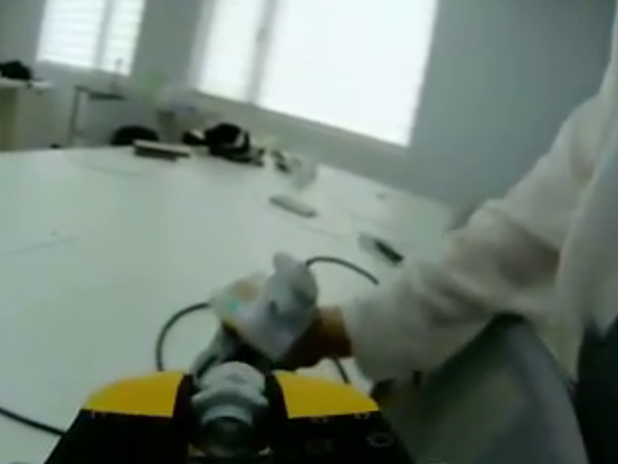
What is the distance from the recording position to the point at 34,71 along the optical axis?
3.515 metres

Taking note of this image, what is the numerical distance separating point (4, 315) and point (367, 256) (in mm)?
814

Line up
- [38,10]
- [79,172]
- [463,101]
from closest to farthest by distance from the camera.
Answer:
[79,172] → [463,101] → [38,10]

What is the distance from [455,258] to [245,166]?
147.9 centimetres

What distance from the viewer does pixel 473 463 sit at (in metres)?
0.259

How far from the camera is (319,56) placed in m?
2.546

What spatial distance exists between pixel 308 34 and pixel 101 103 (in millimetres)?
1519

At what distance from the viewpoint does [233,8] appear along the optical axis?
2664 mm

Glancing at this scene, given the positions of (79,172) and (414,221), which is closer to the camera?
(79,172)

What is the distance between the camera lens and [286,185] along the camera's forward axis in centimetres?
157.5

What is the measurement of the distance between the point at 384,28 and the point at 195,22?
4.748 feet

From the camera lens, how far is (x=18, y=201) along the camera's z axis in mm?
748

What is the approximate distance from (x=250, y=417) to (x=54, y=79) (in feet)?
14.612

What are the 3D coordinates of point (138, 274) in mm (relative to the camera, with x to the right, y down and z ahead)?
(-281, 75, 652)

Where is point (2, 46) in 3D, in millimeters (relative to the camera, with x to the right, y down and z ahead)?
(-3644, -2228, 3652)

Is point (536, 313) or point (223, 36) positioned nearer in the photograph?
point (536, 313)

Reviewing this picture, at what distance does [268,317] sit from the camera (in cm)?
30.5

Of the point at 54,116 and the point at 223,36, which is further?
the point at 54,116

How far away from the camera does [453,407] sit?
0.334 metres

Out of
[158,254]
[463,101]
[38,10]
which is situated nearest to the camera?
[158,254]

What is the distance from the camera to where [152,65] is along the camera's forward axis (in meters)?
3.004

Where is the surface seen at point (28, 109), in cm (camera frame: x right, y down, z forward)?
(-229.9, -99.6, 276.2)

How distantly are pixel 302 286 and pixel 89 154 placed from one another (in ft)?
4.114
